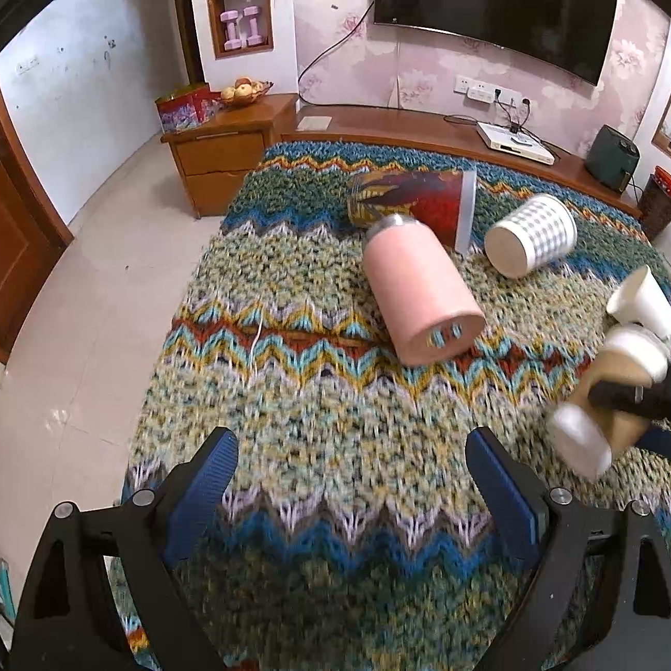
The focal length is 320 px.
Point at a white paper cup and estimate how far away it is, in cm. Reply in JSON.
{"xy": [538, 234], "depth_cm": 23.5}
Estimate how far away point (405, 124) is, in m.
1.104
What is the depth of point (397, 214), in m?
0.234
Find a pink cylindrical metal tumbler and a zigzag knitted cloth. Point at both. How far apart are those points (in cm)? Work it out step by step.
Pink cylindrical metal tumbler: pixel (431, 315), depth: about 18.3 cm
Zigzag knitted cloth: pixel (351, 546), depth: about 17.4 cm
Offset across the image: about 15.3 cm
Depth offset = 18.3 - 17.4 = 0.9 cm
Distance = sqrt(offset across the image^2 + depth offset^2) = sqrt(15.3^2 + 0.9^2) = 15.3 cm
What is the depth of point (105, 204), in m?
1.462
